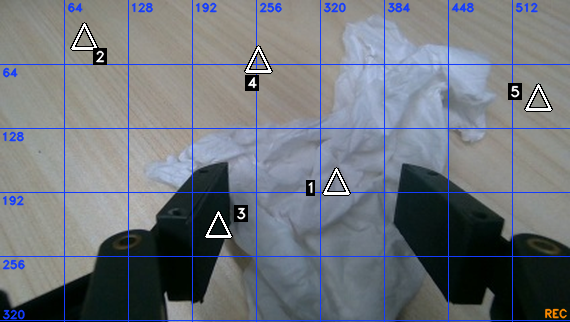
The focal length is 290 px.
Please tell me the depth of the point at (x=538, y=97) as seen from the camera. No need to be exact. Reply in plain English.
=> From the lens, the point at (x=538, y=97) is about 12 cm away.
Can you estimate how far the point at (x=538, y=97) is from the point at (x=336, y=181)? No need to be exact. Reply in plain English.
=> The point at (x=538, y=97) lies at a distance from the point at (x=336, y=181) of about 9 cm.
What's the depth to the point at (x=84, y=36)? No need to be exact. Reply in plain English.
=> In this image, the depth of the point at (x=84, y=36) is roughly 15 cm.
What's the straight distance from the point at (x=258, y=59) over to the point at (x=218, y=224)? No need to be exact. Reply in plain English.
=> Taking depth into account, the point at (x=258, y=59) and the point at (x=218, y=224) are 8 cm apart.
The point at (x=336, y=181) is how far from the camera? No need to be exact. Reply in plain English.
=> The point at (x=336, y=181) has a depth from the camera of 11 cm.
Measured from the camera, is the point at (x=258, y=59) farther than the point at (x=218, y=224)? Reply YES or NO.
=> YES
